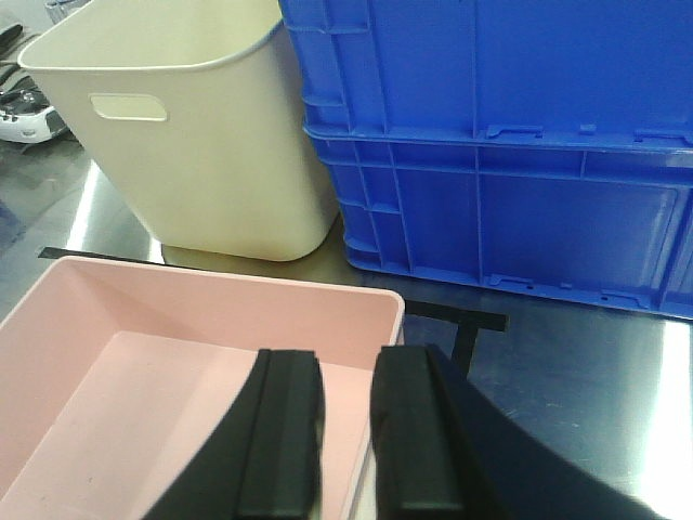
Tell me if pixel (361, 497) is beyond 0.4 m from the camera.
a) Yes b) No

b

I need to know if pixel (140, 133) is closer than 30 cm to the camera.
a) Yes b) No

b

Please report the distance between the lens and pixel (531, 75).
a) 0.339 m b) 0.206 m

a

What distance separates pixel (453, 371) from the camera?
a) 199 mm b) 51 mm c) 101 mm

c

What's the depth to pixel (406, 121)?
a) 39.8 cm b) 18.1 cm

a

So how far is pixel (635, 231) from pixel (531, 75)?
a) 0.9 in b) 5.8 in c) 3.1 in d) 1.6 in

b

